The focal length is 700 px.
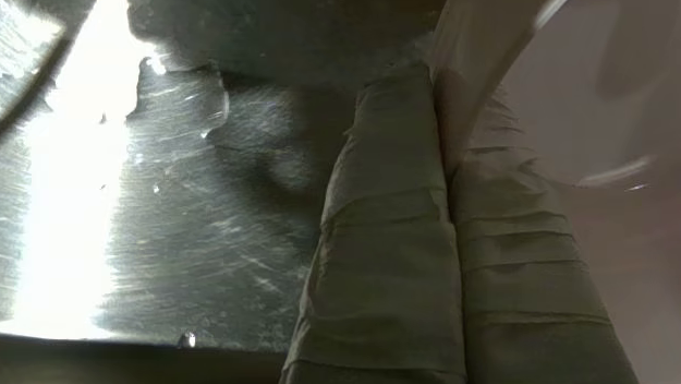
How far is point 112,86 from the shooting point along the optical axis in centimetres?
23.6

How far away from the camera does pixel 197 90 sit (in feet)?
0.79

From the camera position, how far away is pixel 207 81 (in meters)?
0.24

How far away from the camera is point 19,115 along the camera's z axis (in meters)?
0.24

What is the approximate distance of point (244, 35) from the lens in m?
0.24

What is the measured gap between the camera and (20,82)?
0.760 feet

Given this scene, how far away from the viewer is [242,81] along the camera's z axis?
243mm
